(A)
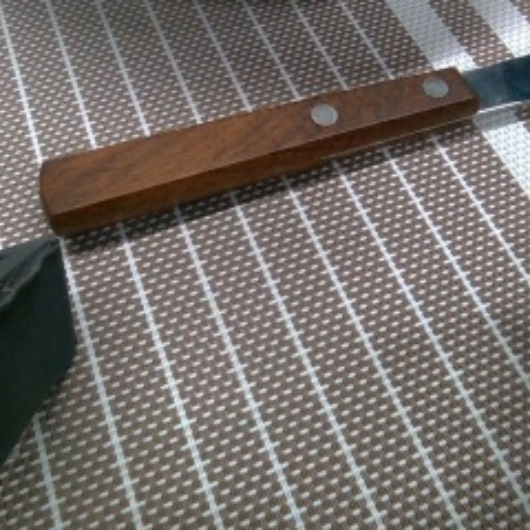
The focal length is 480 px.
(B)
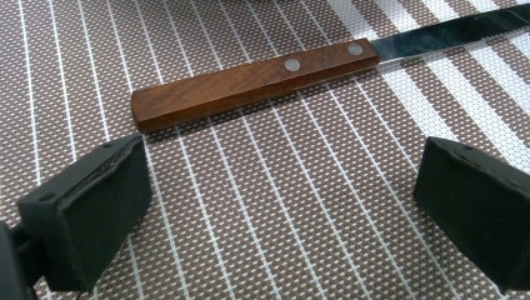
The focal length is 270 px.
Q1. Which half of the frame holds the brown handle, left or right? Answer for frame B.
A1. Left

